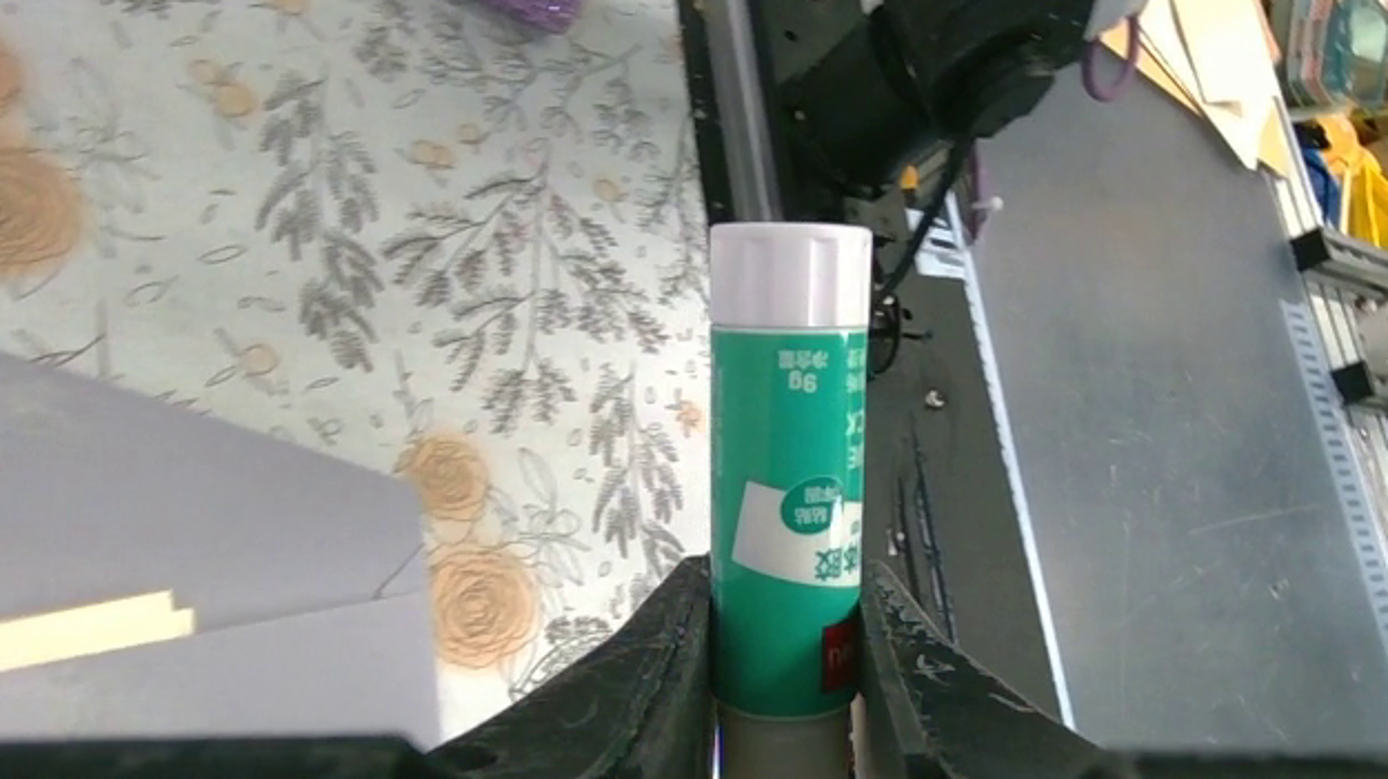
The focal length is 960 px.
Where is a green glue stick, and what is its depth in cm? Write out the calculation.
Location: (791, 271)
Edges: (713, 518), (860, 518)
Size in pixels = 860 − 713 = 147 px
True size ≈ 1.8 cm
Depth = focal length × true size ÷ size in pixels = 960 × 1.8 ÷ 147 = 11.8 cm
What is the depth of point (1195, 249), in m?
0.649
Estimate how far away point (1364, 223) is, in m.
2.526
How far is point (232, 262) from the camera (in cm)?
29.0
